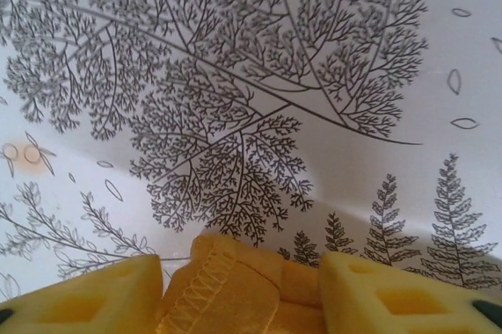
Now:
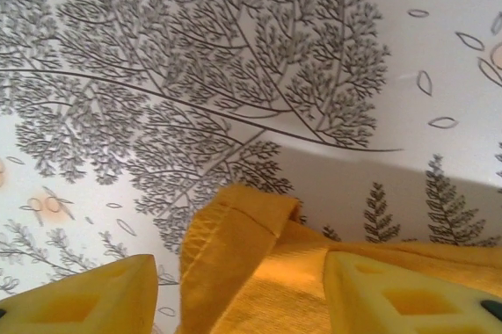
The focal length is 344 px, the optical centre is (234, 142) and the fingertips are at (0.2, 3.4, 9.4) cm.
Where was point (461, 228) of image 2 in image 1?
[463, 230]
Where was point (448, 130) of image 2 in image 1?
[468, 131]
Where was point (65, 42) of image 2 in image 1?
out of view
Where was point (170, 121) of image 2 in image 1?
[190, 80]
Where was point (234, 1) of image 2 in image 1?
out of view
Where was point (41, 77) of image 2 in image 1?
[51, 9]
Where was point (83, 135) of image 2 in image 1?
[86, 81]
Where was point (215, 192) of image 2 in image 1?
[222, 163]
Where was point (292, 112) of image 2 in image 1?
[320, 91]
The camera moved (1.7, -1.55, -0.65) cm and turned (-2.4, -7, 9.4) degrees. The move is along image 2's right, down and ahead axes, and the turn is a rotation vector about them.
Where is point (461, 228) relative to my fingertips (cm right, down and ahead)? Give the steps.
Same point in image 1: (463, 230)
Lens distortion: small
With the camera's turn undone = (463, 230) rotated by (2.4, 7, -9.4) degrees = (539, 177)
Shift in x = 539 − 461 = 78 px
Pixels from centre = 539 − 234 = 305 px
Depth = (focal length × move right − pixels from centre × move ahead) / shift = (344 × 1.7 − 305 × (-0.65)) / 78 = (584.8 − (-198.25)) / 78 = 783.05 / 78 = 10.0 cm
Right of the camera = (x − centre x) × depth / focal length = (461 − 234) × 10.0 / 344 = 6.6 cm
Down from the camera = (y − centre y) × depth / focal length = (228 − 142) × 10.0 / 344 = 2.5 cm
Offset = (right, down, depth) − fingertips = (6.6, 2.5, 10.0) − (0.2, 3.4, 9.4) = (6.4, -0.9, 0.6) cm
Between the fingers? no
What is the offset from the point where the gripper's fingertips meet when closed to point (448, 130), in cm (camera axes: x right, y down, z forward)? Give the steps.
Same point in image 1: (468, 131)
Lens distortion: small
With the camera's turn undone = (468, 131) rotated by (2.4, 7, -9.4) degrees = (530, 69)
Shift in x = 530 − 448 = 82 px
Pixels from centre = 530 − 234 = 296 px
Depth = (focal length × move right − pixels from centre × move ahead) / shift = (344 × 1.7 − 296 × (-0.65)) / 82 = (584.8 − (-192.4)) / 82 = 777.2 / 82 = 9.5 cm
Right of the camera = (x − centre x) × depth / focal length = (448 − 234) × 9.5 / 344 = 5.9 cm
Down from the camera = (y − centre y) × depth / focal length = (130 − 142) × 9.5 / 344 = -0.3 cm
Offset = (right, down, depth) − fingertips = (5.9, -0.3, 9.5) − (0.2, 3.4, 9.4) = (5.7, -3.7, 0.1) cm
Between the fingers? no
